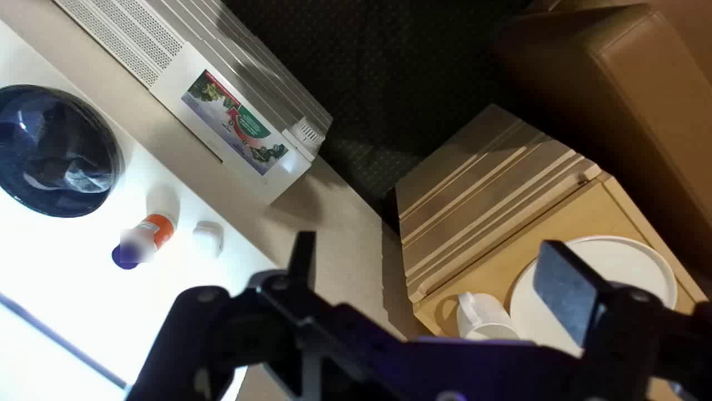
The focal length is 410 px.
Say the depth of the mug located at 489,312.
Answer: 66.6 centimeters.
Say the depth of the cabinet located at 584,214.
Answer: 65.5 centimeters.
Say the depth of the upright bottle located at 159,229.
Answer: 59.4 centimeters.
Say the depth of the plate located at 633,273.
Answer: 66.0 centimeters.
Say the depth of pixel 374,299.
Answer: 87.0 centimeters.
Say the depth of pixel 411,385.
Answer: 7.2 centimeters.
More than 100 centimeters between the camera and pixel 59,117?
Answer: No.
